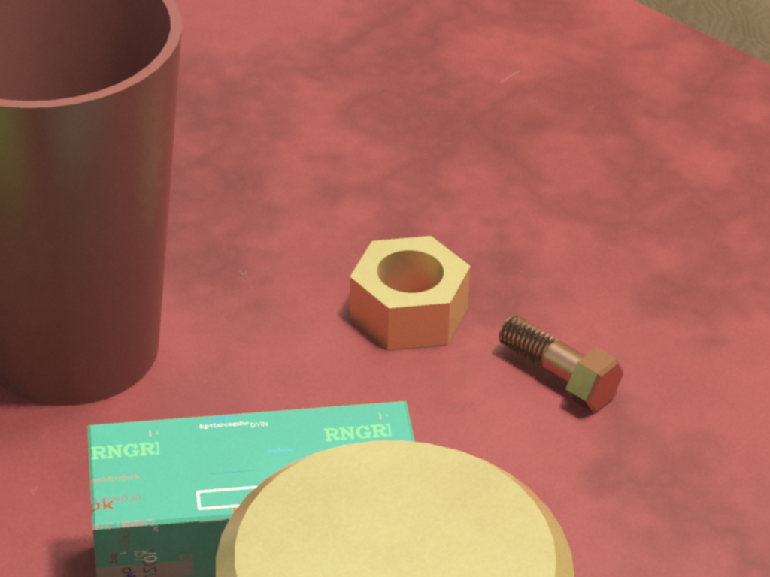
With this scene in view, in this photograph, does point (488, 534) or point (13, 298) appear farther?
point (13, 298)

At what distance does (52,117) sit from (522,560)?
18.8 centimetres

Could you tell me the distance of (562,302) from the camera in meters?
0.679

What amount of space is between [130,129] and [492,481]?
0.165 metres

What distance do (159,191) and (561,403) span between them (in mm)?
136

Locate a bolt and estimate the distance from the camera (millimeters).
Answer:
(565, 362), 641 millimeters

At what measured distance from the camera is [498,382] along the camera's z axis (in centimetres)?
65.0

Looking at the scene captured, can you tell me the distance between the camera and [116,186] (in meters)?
0.585

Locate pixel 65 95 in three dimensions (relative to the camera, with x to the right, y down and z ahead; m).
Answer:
(-0.093, -0.056, 0.635)

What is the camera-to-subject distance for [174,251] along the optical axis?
0.694 m

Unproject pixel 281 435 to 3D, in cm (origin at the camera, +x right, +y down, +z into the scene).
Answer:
(-2.7, 3.8, 56.5)

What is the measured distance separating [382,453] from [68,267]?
0.160 metres

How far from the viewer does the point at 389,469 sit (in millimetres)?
466

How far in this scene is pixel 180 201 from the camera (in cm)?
71.4

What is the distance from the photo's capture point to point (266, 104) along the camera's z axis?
2.483 feet

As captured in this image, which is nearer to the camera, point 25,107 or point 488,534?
point 488,534

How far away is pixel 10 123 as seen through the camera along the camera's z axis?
1.837 feet

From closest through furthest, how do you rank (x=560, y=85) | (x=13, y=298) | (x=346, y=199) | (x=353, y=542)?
(x=353, y=542) < (x=13, y=298) < (x=346, y=199) < (x=560, y=85)
